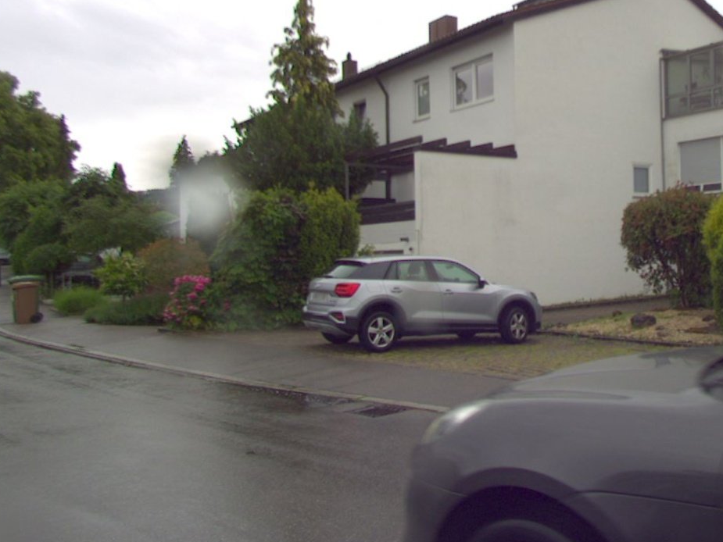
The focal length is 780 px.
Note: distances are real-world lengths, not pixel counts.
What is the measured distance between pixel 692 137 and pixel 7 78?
264 ft

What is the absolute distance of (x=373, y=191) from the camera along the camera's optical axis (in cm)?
2534

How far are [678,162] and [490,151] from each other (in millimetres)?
6551

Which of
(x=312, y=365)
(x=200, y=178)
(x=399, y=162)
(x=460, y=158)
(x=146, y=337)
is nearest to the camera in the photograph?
(x=312, y=365)

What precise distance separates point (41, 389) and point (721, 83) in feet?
61.7

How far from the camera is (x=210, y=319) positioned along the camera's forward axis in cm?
1580

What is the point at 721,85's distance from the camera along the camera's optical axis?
2081 centimetres

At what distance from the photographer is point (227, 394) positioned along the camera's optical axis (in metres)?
16.1

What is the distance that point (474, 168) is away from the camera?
19247 millimetres

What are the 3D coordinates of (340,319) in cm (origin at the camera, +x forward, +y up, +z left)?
(1197, -69, 28)

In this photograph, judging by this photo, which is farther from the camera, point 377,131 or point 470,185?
point 377,131

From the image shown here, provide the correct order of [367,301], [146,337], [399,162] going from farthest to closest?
[399,162]
[146,337]
[367,301]

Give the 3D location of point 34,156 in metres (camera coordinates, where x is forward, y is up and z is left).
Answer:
(80.15, 10.61, 30.25)

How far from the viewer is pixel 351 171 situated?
22.9m

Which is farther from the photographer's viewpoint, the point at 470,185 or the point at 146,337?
the point at 470,185

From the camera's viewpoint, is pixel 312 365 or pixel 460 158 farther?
pixel 460 158

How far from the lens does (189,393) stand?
1558 cm

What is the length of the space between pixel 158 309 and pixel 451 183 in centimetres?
734

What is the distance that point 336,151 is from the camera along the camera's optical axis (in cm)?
2266

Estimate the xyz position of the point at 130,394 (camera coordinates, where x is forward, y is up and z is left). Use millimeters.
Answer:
(18919, -2688, 5082)

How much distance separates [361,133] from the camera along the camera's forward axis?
23332 mm

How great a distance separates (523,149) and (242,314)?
8594 millimetres

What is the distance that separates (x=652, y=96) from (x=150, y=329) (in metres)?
15.3
